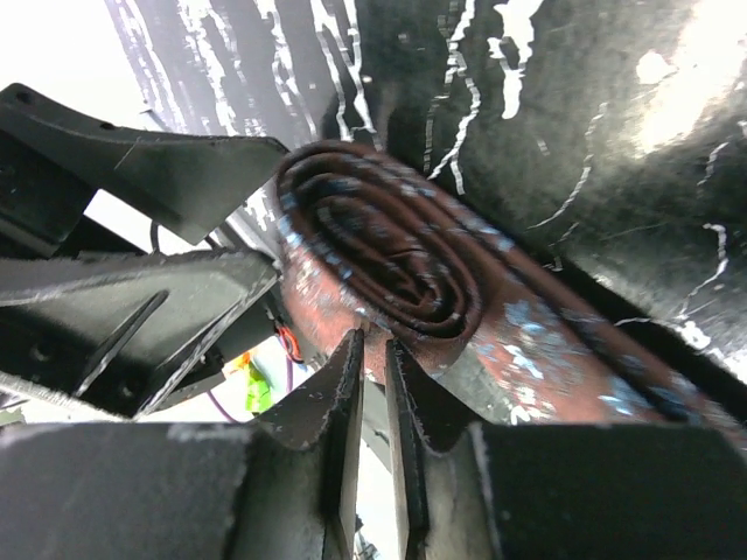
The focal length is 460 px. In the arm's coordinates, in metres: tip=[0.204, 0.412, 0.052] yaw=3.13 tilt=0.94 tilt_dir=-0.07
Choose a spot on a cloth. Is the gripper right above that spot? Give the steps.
Cloth: pixel (388, 257)
Where the gripper would land: (372, 344)
Gap right in the image ~ -0.010 m (measured in the arm's xy plane; from this camera angle, the point appears right of the landing spot)
Gap up in the image ~ 0.023 m
Image right, in the arm's axes = (cos(yaw), sin(yaw)) = (cos(3.13), sin(3.13)) = (-1.000, 0.012)
Image up, in the arm's axes = (-sin(yaw), cos(yaw)) = (-0.012, -1.000)
Move = gap right * image right + gap up * image up = -0.010 * (-1.000, 0.012) + 0.023 * (-0.012, -1.000) = (0.010, -0.023) m
Goal = tip + move = (0.204, 0.412) + (0.010, -0.023) = (0.214, 0.389) m
Distance to move = sqrt(0.010**2 + (-0.023)**2) = 0.025 m
Lined up (within 0.02 m)? 0.025 >= 0.02, so no
